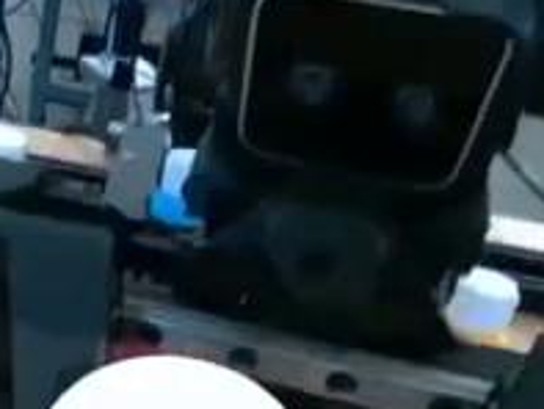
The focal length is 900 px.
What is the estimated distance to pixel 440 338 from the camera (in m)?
0.195

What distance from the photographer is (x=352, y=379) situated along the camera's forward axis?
19.3 cm

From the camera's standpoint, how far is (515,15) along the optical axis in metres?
0.160

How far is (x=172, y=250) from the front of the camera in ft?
0.602

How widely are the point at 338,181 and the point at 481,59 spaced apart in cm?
3.7

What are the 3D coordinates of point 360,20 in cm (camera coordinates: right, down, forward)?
(1.4, -3.0, 16.1)

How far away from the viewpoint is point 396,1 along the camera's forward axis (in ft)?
0.520

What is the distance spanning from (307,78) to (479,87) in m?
0.029

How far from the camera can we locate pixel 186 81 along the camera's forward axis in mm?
597

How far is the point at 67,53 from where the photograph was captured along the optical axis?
140.93 inches

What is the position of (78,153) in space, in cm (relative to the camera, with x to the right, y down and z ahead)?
(-16.0, -4.3, 73.4)

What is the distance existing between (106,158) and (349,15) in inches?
23.14

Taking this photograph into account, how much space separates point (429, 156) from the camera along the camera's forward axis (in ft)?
0.596

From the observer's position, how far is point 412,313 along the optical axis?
0.191m

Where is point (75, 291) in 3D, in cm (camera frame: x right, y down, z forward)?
(-3.7, 1.6, 16.5)
